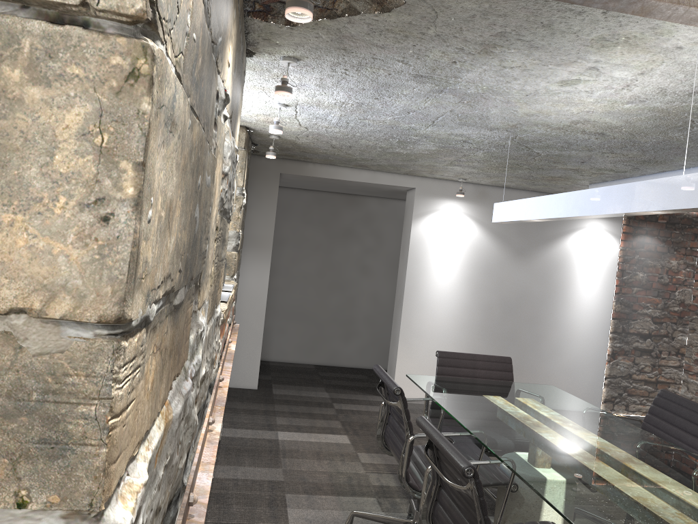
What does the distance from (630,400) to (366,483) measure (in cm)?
328

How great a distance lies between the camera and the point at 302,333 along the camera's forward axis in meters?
7.03

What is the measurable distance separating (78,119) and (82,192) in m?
0.07

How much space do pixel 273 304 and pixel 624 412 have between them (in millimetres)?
3811

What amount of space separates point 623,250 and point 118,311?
20.5 ft

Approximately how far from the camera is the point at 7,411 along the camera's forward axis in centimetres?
55

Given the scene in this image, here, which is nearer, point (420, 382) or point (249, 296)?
point (420, 382)

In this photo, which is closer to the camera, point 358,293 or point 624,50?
point 624,50

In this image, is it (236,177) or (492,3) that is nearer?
(492,3)

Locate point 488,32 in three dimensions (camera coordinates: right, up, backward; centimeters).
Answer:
(46, 76, -201)

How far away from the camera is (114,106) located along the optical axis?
548 millimetres

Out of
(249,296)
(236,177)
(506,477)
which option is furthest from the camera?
(249,296)

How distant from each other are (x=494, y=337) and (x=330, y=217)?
2336 mm

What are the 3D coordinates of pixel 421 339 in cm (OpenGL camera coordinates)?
(70, -75, -584)

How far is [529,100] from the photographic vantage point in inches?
109

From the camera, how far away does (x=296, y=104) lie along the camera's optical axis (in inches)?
133

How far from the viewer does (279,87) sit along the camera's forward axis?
8.16 feet

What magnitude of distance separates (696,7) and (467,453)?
2125 millimetres

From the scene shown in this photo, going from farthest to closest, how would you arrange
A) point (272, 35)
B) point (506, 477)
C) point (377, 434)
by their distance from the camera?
point (377, 434) > point (506, 477) > point (272, 35)

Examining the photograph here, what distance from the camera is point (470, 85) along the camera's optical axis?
264 cm

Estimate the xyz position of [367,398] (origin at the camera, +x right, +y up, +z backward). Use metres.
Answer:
(0.18, -1.29, -5.74)

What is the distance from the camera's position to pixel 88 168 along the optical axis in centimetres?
55

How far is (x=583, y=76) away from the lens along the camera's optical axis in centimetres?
236
